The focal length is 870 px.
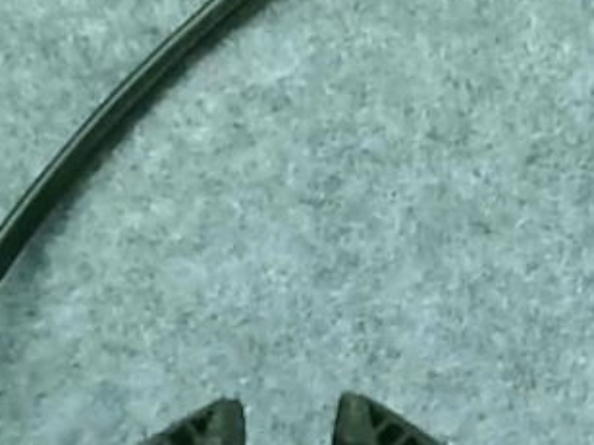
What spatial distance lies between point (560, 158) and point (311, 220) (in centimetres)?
6.3

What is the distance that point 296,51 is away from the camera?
18.5cm

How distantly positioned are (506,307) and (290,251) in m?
0.05

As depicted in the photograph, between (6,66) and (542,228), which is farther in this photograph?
(542,228)

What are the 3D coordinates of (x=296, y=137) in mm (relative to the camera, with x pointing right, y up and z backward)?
(0, 17, -179)

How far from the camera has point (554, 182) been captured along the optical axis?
0.644 ft

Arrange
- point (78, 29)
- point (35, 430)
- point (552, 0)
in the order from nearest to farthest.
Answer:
1. point (35, 430)
2. point (78, 29)
3. point (552, 0)

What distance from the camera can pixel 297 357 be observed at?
16.7cm

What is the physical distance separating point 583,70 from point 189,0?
0.09m

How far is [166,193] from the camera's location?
0.17 m

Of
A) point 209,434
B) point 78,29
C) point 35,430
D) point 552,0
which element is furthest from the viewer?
point 552,0

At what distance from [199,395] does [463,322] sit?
2.27 inches

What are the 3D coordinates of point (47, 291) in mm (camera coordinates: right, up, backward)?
(-45, -13, -157)

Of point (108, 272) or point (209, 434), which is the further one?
point (108, 272)

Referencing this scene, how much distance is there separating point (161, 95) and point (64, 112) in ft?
0.06

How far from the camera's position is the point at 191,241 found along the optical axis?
0.548 ft

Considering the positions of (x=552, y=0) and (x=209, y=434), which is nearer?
(x=209, y=434)

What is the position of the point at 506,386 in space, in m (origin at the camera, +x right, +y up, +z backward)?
(0.044, -0.034, -0.180)

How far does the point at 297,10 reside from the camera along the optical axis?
187 mm

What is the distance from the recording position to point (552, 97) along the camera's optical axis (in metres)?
0.20

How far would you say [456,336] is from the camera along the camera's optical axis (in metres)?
0.18

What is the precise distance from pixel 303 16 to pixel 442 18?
0.03 meters

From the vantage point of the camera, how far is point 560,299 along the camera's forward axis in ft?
0.62
